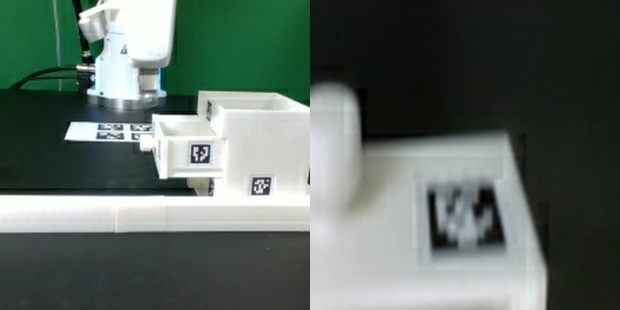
[request] Tell me the distance from the viewpoint to the surface at x=510, y=89. [cm]
[reply] Somewhere near 20.2 cm.
[request] Where along the depth axis is the surface at x=573, y=217, counting from the camera in cm?
[reply] Its depth is about 22.4 cm.
[request] how far is the surface at x=510, y=89 from the surface at x=428, y=89 in real life
[cm]
[reply] Roughly 3.7 cm in a straight line.
[request] Quick one: depth of the surface at x=314, y=75 in cm?
[reply] The camera is 18.8 cm from the surface at x=314, y=75.
[request] Depth estimate for the surface at x=428, y=89, please. [cm]
[reply] 19.6 cm from the camera.
[request] Next, the distance between the surface at x=533, y=52 and the surface at x=544, y=95. [cm]
[reply] It comes to 1.3 cm.
